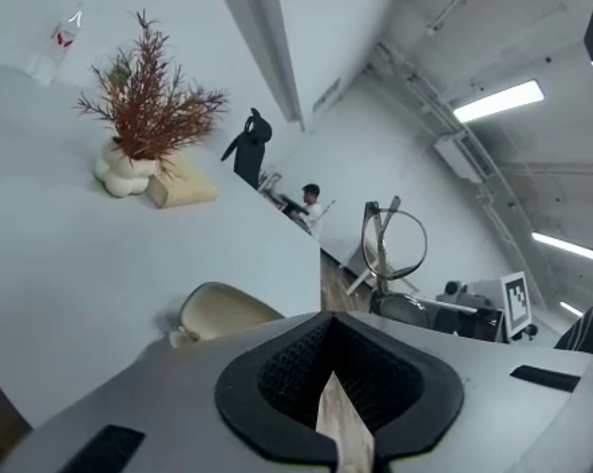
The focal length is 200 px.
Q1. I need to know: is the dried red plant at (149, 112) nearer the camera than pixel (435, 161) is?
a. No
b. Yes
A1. b

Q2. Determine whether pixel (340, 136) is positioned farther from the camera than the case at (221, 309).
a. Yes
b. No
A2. a

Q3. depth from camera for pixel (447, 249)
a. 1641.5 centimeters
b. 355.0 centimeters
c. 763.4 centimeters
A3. b

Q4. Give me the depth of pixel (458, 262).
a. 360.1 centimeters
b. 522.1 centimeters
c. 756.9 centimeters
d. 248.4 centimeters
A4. a

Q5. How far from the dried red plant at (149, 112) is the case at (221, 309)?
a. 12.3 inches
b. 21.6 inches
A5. a

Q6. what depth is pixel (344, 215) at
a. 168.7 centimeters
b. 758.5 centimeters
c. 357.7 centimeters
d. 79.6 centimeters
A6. c

